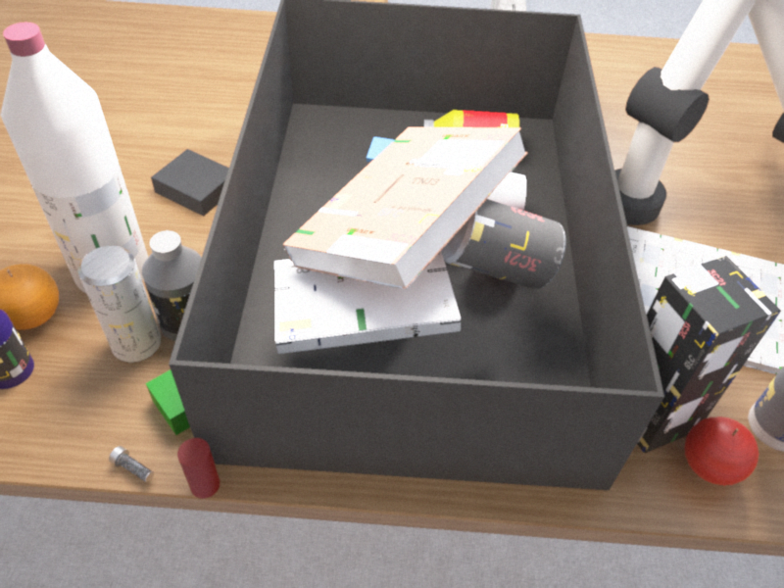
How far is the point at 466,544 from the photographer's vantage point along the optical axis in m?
1.39

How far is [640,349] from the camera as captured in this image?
0.64 meters

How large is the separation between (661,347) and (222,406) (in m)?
0.40

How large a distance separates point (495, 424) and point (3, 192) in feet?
2.38

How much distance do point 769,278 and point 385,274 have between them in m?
0.53

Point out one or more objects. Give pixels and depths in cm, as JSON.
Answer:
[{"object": "box", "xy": [191, 181], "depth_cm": 94.6}, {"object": "book", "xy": [359, 308], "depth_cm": 70.1}]

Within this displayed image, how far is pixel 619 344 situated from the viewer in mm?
699

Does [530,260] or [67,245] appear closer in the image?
[530,260]

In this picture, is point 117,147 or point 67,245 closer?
point 67,245

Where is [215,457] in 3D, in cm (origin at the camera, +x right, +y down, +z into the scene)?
(-17.1, 15.8, 70.9)

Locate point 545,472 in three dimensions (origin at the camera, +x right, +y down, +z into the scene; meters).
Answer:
(0.146, 0.170, 0.697)

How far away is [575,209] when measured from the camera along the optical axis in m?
0.91

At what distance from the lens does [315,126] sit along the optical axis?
42.10 inches

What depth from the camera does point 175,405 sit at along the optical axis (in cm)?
72.5

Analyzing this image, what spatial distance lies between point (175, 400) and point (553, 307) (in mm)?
436

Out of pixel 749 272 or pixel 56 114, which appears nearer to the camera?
pixel 56 114

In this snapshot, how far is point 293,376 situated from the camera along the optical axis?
1.952 ft

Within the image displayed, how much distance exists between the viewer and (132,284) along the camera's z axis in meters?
0.72
